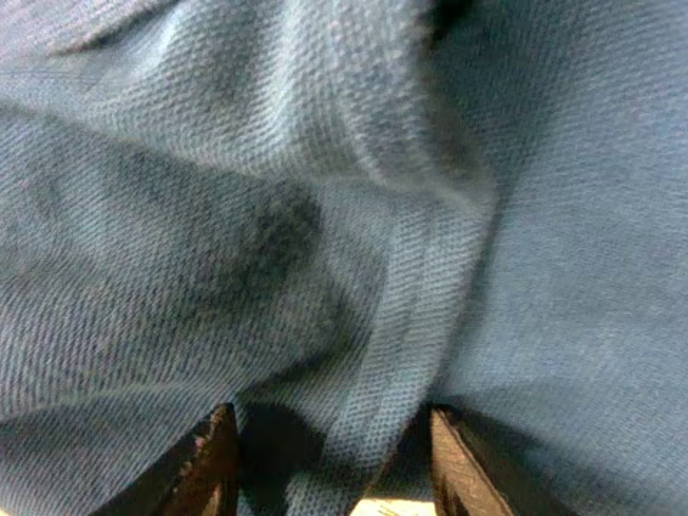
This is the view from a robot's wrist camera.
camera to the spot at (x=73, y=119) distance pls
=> 0.071 m
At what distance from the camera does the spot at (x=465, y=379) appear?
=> 0.081 m
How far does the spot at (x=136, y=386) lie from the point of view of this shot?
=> 0.082 m
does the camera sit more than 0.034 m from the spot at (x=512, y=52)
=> Yes
